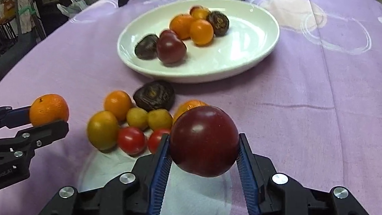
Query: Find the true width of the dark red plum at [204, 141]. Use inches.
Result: roughly 1.4 in
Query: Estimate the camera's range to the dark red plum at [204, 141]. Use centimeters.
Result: The camera is 9.5 cm from the dark red plum at [204, 141].
